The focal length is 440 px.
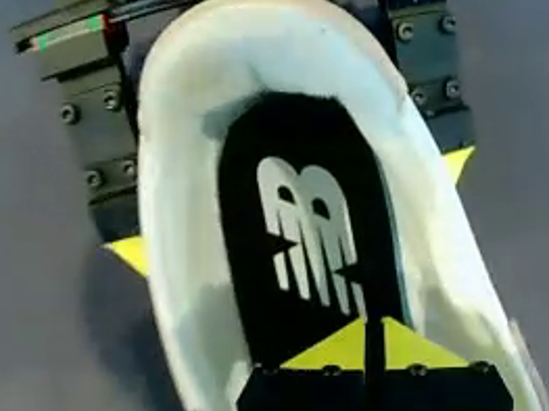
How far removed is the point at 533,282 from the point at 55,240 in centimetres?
22.1

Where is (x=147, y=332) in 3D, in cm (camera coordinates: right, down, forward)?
(-5.8, 5.6, 18.5)

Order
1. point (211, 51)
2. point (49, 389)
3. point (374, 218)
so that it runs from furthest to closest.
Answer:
point (49, 389) → point (374, 218) → point (211, 51)

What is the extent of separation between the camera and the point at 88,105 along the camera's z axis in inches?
4.61

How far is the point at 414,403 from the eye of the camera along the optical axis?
7.9cm

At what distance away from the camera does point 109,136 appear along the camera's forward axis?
12.0cm

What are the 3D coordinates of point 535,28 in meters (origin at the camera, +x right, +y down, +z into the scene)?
(0.127, -0.088, 0.179)

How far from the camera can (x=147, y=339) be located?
0.185 meters

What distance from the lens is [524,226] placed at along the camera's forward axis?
17.6 centimetres

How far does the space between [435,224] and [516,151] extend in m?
0.113

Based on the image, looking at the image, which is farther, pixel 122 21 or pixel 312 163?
pixel 312 163

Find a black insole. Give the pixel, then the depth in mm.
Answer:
(307, 236), 148 mm

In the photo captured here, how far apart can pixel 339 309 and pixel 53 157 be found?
0.145 m

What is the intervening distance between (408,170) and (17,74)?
20.0cm

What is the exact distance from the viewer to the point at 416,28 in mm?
114

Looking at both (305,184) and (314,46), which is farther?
(305,184)

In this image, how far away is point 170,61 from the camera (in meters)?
0.073

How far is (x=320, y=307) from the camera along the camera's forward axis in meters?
0.149
